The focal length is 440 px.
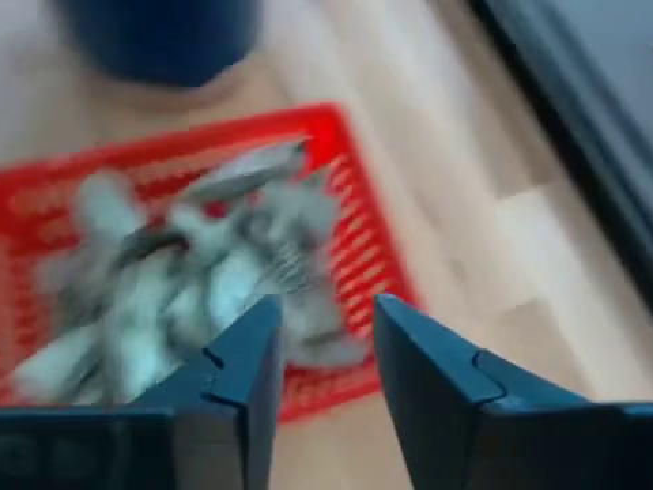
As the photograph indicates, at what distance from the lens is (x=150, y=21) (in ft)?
0.559

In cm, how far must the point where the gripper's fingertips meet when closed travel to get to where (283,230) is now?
8.1

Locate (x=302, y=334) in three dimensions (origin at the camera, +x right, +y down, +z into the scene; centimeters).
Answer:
(-1.0, 3.6, 18.1)

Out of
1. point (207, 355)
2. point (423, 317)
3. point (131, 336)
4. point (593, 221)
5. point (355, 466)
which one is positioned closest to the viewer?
point (207, 355)

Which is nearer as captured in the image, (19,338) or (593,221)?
(19,338)

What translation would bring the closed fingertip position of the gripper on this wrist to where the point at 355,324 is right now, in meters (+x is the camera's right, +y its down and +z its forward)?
(0.010, 0.016, 0.083)

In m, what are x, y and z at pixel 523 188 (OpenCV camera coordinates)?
(0.110, -0.032, 0.257)

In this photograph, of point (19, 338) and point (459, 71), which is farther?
point (459, 71)

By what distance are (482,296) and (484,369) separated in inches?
6.73

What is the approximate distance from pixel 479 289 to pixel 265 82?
0.161 metres

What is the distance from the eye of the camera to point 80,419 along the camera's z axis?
32 millimetres

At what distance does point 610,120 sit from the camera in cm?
26.1

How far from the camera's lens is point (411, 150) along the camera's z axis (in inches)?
9.89

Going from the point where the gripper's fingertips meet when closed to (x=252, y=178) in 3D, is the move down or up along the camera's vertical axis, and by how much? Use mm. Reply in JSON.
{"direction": "up", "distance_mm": 45}

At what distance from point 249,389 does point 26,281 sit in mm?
156

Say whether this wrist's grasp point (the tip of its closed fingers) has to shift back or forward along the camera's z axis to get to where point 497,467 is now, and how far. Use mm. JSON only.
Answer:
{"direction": "back", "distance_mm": 51}

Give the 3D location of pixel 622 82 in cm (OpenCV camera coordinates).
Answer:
(17.9, -9.9, 28.0)

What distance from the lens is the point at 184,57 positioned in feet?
0.636

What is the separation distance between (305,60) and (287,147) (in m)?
0.096

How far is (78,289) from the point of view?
0.596 ft

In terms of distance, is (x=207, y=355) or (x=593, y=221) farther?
(x=593, y=221)

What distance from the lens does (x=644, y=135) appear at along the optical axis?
26.7cm

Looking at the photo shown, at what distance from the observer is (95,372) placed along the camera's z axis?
0.152 metres

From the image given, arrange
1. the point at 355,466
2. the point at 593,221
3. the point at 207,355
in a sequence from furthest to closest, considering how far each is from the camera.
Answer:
1. the point at 593,221
2. the point at 355,466
3. the point at 207,355

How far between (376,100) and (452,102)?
0.047 m

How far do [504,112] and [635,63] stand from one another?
0.098m

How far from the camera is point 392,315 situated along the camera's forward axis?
95 mm
